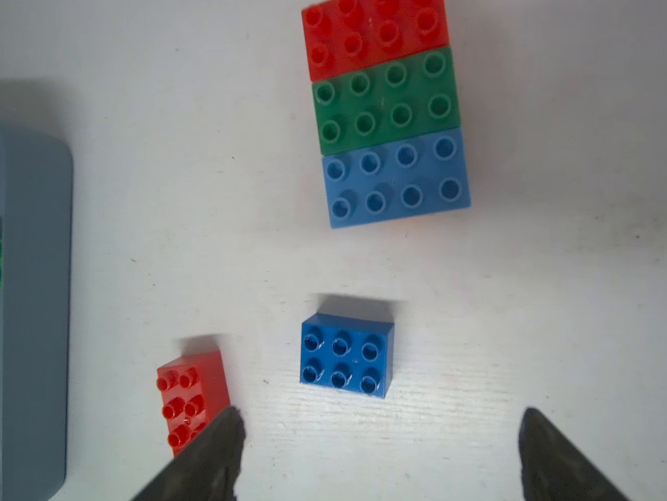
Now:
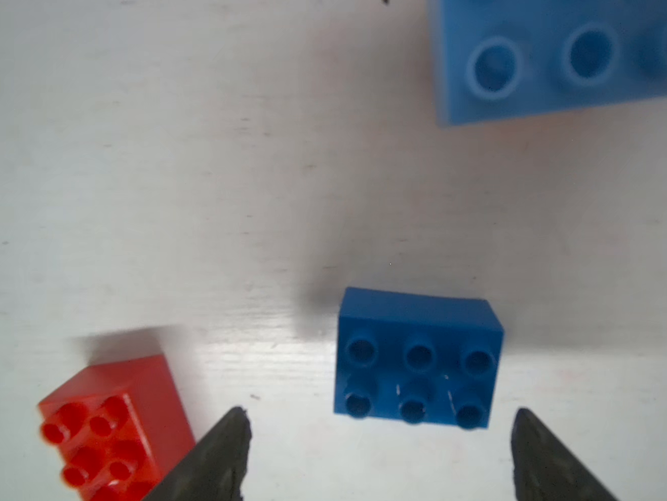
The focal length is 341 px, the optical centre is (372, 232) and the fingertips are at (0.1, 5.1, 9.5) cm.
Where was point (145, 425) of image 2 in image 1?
[205, 388]
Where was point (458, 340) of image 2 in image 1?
[359, 337]
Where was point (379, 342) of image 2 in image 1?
[319, 338]
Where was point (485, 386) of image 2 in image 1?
[377, 368]
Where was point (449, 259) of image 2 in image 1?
[370, 298]
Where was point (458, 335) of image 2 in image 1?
[360, 336]
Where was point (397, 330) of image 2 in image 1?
[329, 332]
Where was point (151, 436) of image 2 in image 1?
[207, 396]
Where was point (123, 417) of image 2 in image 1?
[195, 379]
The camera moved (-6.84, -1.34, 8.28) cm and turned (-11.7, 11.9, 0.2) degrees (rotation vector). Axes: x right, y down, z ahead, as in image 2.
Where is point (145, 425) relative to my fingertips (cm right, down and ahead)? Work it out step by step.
In image 1: (205, 388)
Lens distortion: small
Corrected for the turn = (205, 388) rotated by (11.7, -11.9, -0.2) degrees = (123, 325)
Parallax in y = 325 − 425 = -100 px
Pixels from centre = 325 − 232 = 93 px
Depth = (focal length × move down − pixels from centre × move ahead) / parallax = (341 × (-1.34) − 93 × 8.28) / (-100) = (-456.94 − 770.04) / (-100) = -1226.98 / (-100) = 12.3 cm
Right of the camera ≈ -8.2 cm
Down from the camera ≈ 6.5 cm
Offset = (right, down, depth) − fingertips = (-8.2, 6.5, 12.3) − (0.1, 5.1, 9.5) = (-8.3, 1.4, 2.8) cm
Between the fingers? no
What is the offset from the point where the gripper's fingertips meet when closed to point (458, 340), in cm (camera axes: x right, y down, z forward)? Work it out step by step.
In image 1: (359, 337)
Lens distortion: small
Corrected for the turn = (359, 337) rotated by (11.7, -11.9, -0.2) degrees = (288, 266)
Parallax in x = 288 − 458 = -170 px
Pixels from centre = 288 − 372 = -84 px
Depth = (focal length × move right − pixels from centre × move ahead) / parallax = (341 × (-6.84) − (-84) × 8.28) / (-170) = (-2332.44 − (-695.52)) / (-170) = -1636.92 / (-170) = 9.6 cm
Right of the camera ≈ 2.4 cm
Down from the camera ≈ 2.8 cm
Offset = (right, down, depth) − fingertips = (2.4, 2.8, 9.6) − (0.1, 5.1, 9.5) = (2.3, -2.3, 0.1) cm
Between the fingers? no
